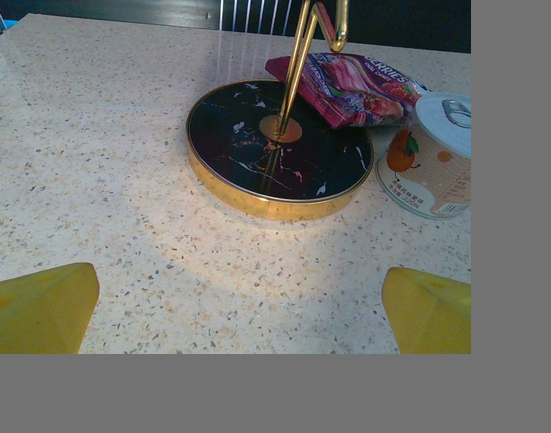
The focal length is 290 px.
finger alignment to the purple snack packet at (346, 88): 98mm right / 26mm up
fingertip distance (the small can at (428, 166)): 169mm
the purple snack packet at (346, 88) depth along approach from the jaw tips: 207mm
